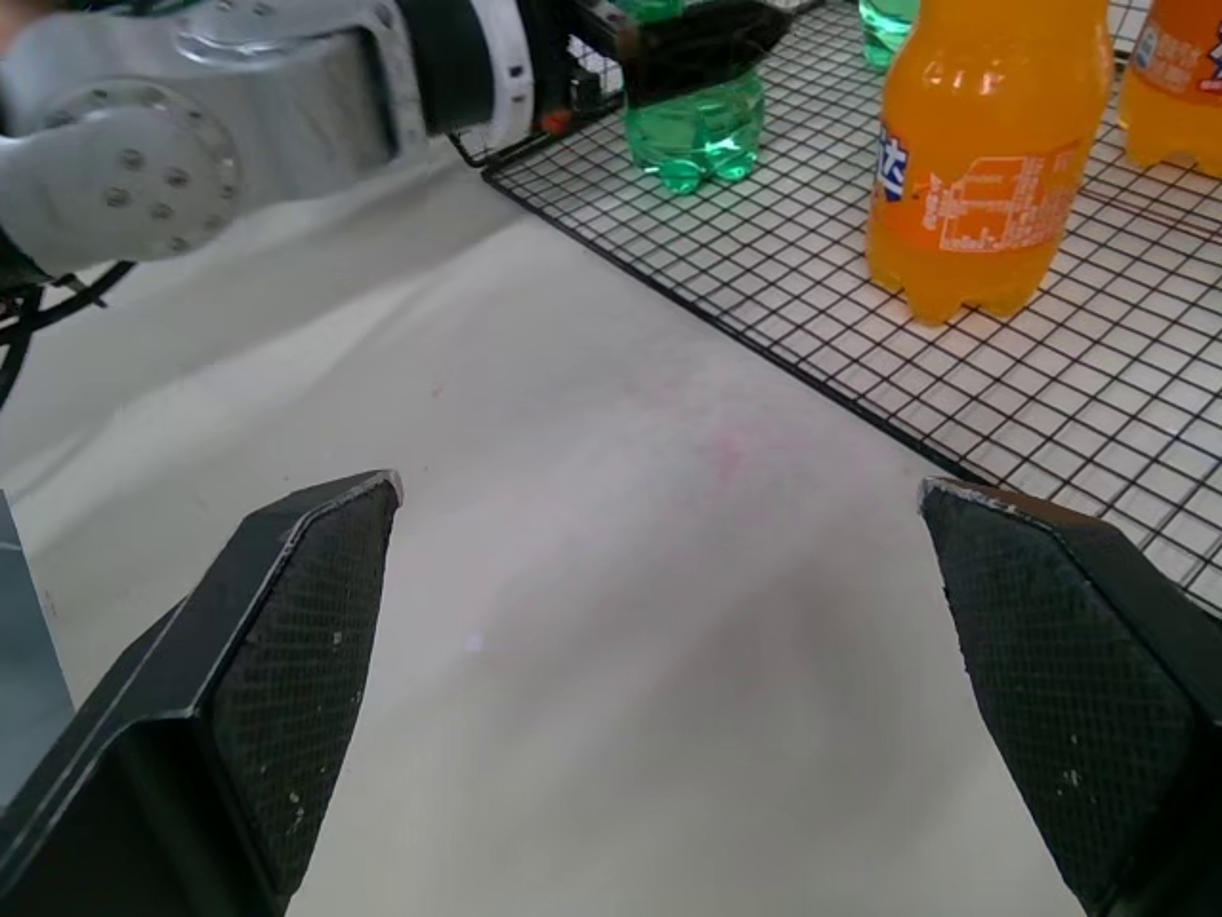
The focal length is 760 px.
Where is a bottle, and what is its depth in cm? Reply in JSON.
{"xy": [999, 85], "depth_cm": 20.7}
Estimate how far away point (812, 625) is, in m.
0.19
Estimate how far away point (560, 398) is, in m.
0.26
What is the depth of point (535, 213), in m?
0.34
